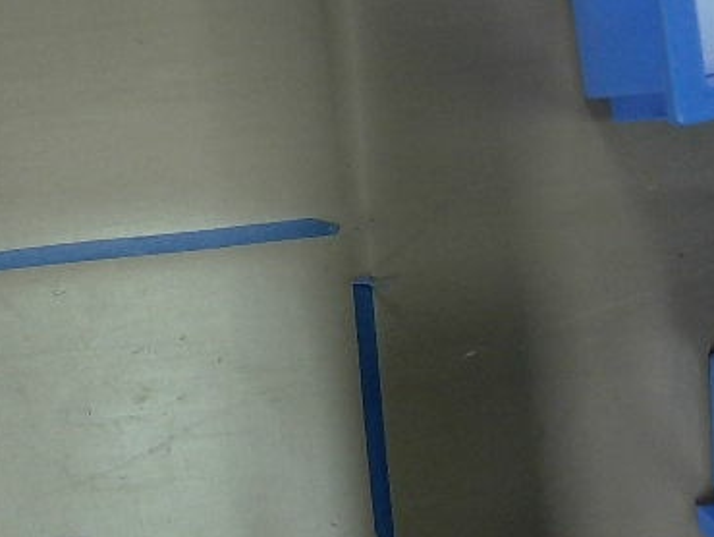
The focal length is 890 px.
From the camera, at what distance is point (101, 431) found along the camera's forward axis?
0.47 metres

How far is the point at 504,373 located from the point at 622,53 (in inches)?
6.69

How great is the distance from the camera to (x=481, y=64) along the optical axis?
0.45 metres

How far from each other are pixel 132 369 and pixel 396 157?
177 millimetres

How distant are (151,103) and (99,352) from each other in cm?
13.3

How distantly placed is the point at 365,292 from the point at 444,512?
0.418ft

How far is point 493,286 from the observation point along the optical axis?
0.47 meters

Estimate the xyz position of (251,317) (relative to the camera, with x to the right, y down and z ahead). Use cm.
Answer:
(-5.5, 2.6, 46.3)

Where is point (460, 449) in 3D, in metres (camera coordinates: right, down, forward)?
(0.054, 0.096, 0.479)

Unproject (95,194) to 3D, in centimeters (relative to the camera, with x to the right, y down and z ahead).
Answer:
(-13.4, -3.8, 45.0)

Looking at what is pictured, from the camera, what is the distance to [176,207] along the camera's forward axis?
0.45m

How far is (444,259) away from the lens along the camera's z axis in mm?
464

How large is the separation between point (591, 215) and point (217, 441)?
227mm

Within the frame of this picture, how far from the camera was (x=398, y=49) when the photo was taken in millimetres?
448

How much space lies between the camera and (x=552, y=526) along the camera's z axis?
0.49 m

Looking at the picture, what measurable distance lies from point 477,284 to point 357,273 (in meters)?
0.06

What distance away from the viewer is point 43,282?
0.46 m

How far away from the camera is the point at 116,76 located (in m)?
0.44
